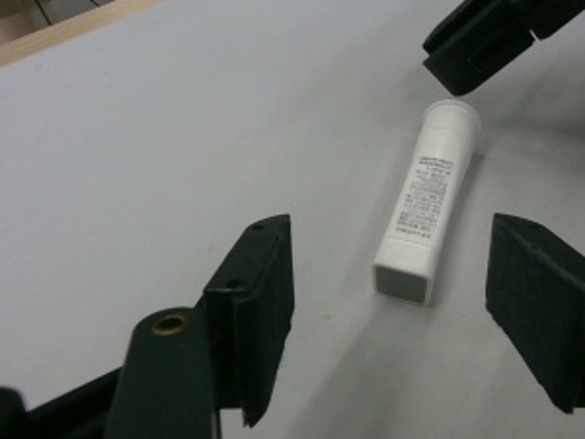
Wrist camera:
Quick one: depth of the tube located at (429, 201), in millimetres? 155
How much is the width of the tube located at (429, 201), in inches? 0.8
